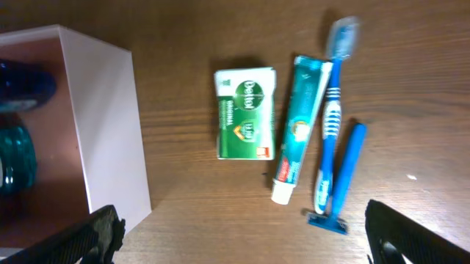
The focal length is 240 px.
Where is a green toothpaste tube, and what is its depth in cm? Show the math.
Pixel: (312, 72)
Opposite edges: (279, 203), (314, 58)
Apparent size = √((314 - 279)² + (203 - 58)²) = 149 px
Physical size ≈ 14.9 cm
Distance = focal length × physical size / apparent size = 240 × 14.9 / 149 = 24.0 cm
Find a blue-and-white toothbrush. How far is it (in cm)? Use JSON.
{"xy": [343, 33], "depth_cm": 21.3}
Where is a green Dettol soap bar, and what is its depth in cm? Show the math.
Pixel: (245, 85)
Opposite edges: (245, 69), (245, 158)
Apparent size = 158 - 69 = 89 px
Physical size ≈ 8.6 cm
Distance = focal length × physical size / apparent size = 240 × 8.6 / 89 = 23.2 cm
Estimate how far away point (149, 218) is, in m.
0.288
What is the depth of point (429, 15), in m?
0.220
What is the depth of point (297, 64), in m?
0.234
